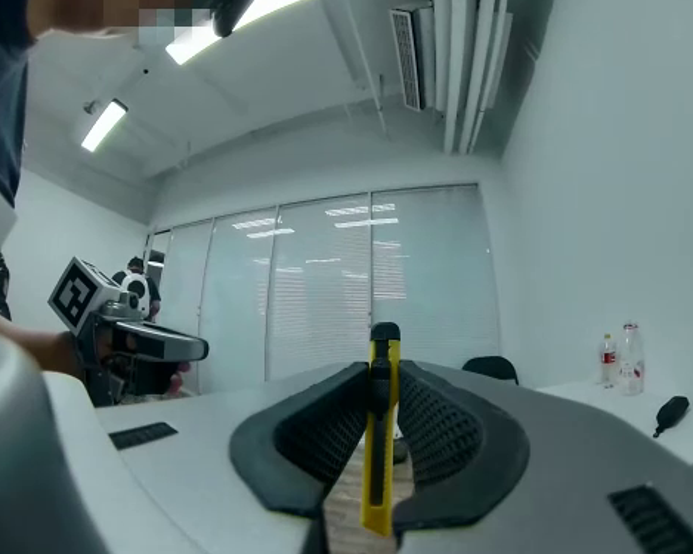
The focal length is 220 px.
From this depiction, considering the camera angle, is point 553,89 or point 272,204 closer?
point 553,89

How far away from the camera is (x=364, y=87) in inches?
76.71

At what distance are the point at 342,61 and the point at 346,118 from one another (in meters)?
0.789

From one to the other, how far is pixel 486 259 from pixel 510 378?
3.403ft

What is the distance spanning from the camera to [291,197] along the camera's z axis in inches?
98.39

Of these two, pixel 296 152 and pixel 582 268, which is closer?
pixel 582 268

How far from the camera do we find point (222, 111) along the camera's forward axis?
7.526 feet

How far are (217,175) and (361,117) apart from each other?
226.9 centimetres

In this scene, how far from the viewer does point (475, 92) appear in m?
1.197

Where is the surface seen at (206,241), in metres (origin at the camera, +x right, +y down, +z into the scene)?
(-1.929, -0.441, 2.872)

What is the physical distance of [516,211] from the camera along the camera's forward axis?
1.574 metres

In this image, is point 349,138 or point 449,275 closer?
point 449,275

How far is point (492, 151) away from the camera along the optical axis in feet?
5.957

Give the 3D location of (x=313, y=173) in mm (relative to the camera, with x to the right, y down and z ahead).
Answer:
(-408, -1194, 2462)

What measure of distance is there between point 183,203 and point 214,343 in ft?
7.527

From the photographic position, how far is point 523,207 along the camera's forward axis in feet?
4.675

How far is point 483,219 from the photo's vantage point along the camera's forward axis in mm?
1783

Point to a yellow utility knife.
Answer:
(380, 435)
